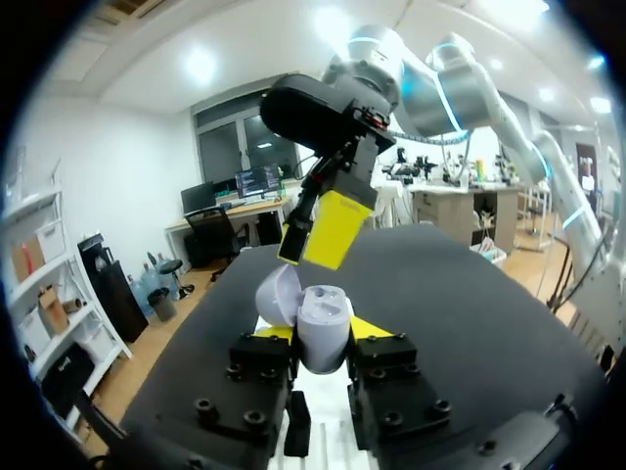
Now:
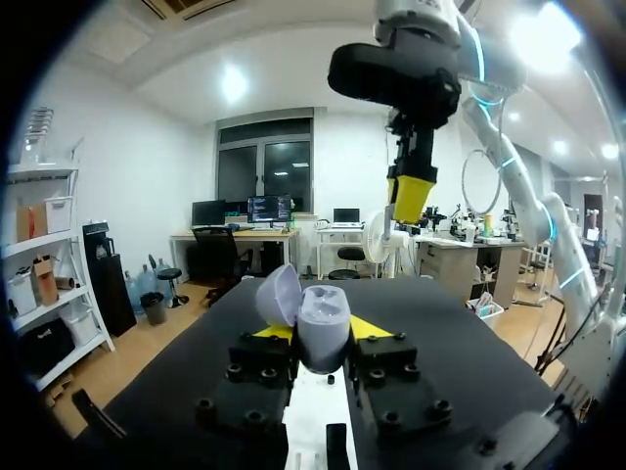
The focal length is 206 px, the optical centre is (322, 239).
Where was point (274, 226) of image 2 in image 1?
[266, 197]
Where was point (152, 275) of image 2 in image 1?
[154, 272]
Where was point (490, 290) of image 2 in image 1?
[491, 235]
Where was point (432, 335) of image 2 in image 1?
[441, 279]
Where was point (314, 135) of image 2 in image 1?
hidden
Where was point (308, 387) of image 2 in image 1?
hidden
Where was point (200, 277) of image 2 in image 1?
[201, 263]
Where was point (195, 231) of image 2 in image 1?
[188, 218]
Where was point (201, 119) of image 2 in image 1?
[173, 109]
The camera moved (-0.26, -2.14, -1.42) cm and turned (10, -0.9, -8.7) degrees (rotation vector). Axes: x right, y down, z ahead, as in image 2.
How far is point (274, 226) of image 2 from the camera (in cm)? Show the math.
In image 1: (266, 197)
Lens distortion: small
With the camera's turn undone = (266, 197) rotated by (-10, 0.9, 8.7) degrees = (275, 226)
Shift in x = 275 - 274 = 1 px, too small to triangulate
Depth ≈ 255.7 cm
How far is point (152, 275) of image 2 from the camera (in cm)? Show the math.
In image 1: (154, 272)
Lens distortion: too large to triangulate
Depth ≈ 163.3 cm
